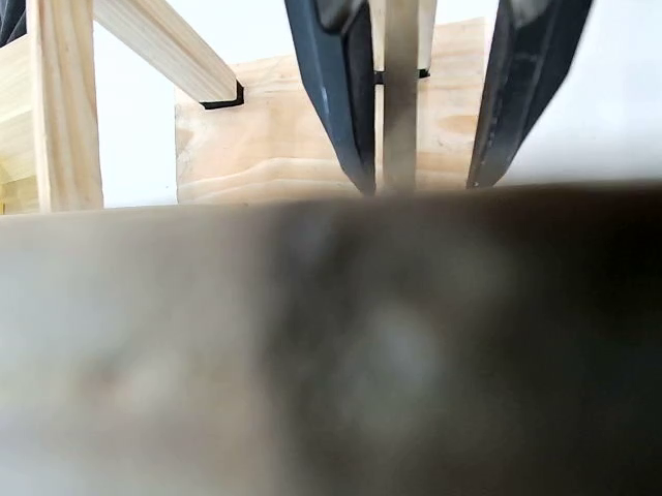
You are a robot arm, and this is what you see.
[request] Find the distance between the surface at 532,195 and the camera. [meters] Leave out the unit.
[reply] 0.061
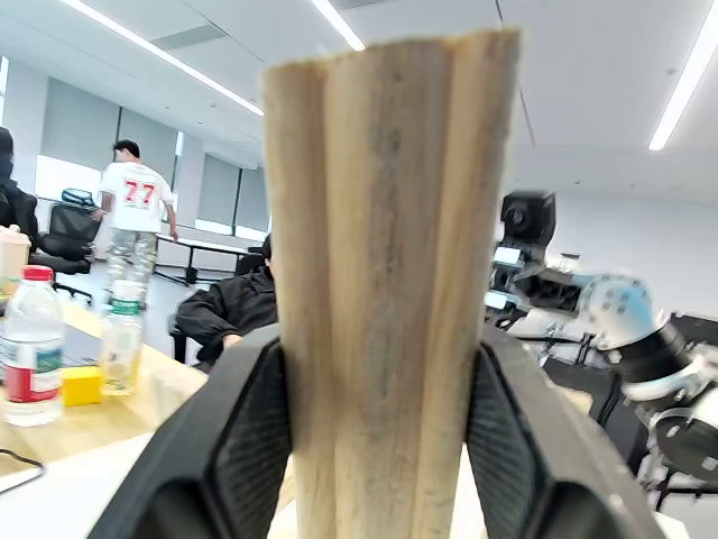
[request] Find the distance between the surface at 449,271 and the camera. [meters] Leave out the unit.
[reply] 0.067
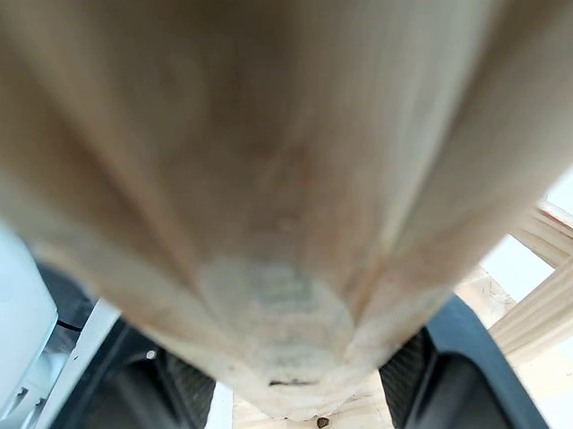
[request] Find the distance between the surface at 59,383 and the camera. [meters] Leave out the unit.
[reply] 0.254
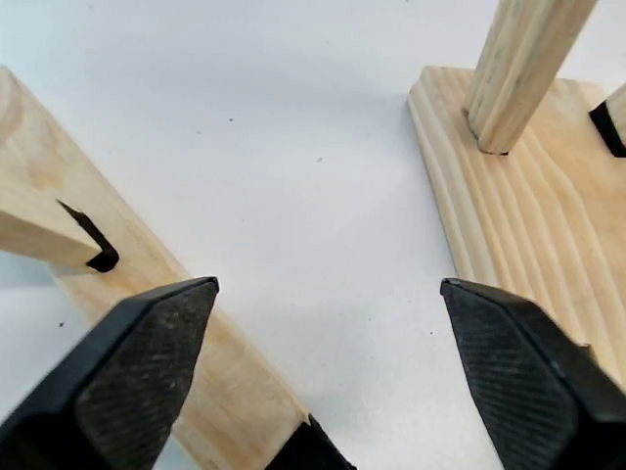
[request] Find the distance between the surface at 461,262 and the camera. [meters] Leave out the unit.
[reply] 0.151
